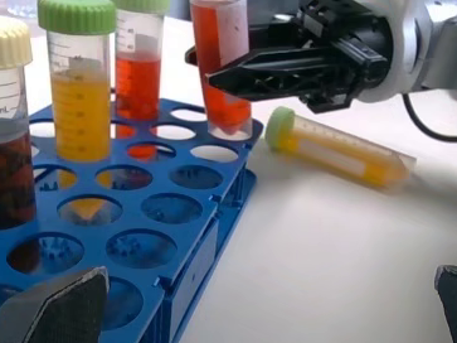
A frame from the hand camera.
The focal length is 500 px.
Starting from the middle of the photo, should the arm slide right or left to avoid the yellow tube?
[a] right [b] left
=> b
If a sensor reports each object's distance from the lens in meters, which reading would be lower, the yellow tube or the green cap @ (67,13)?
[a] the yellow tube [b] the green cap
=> b
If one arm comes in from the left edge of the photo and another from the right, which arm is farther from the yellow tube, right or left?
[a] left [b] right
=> a
